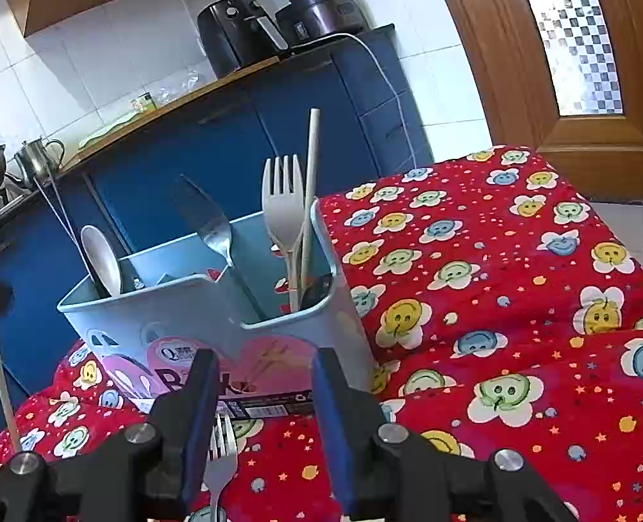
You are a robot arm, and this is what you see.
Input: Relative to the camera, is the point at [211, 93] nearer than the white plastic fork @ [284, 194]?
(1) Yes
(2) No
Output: 2
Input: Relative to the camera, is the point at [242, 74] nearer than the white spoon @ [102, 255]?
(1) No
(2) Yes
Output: 1
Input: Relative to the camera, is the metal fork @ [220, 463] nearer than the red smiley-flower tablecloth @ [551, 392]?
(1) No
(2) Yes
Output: 1
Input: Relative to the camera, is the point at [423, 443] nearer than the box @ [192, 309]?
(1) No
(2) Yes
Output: 2
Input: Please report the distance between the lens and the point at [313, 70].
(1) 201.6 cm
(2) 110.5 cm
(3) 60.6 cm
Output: 2
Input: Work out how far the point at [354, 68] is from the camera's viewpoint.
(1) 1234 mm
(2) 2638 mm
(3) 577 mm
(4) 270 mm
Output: 1
